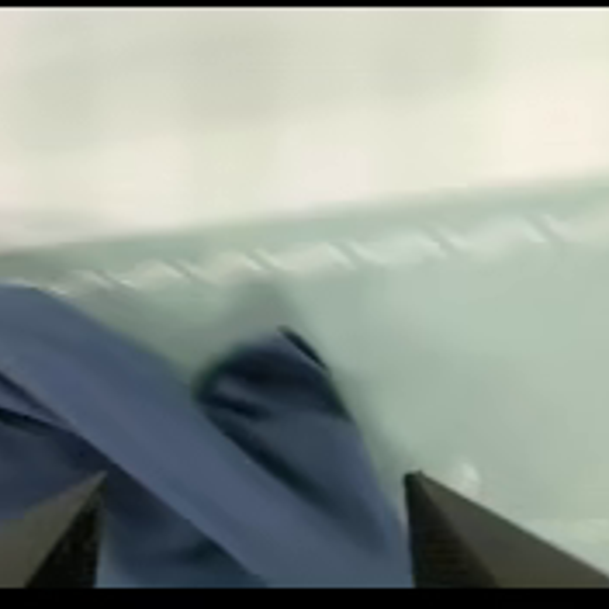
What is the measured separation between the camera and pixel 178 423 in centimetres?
31.8

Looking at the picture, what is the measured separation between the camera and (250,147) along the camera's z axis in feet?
1.086

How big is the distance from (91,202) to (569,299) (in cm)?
20.5

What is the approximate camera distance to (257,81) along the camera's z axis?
0.329 metres

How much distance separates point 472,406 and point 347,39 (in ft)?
0.495

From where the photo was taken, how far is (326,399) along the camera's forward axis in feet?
1.068

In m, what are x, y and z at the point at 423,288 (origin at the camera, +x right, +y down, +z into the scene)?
(0.046, -0.006, 0.312)

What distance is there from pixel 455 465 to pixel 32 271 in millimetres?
210

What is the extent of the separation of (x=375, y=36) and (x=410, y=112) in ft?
0.108

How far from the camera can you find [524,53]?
298 millimetres

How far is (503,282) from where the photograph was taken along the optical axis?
30.3 centimetres

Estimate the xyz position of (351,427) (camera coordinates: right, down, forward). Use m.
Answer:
(0.019, 0.050, 0.323)

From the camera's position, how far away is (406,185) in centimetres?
31.3

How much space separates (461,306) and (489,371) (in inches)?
1.07

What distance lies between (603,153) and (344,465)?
0.492ft

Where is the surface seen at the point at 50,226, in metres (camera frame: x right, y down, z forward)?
(-0.118, -0.036, 0.362)

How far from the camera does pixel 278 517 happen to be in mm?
313

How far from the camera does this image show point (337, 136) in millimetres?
320
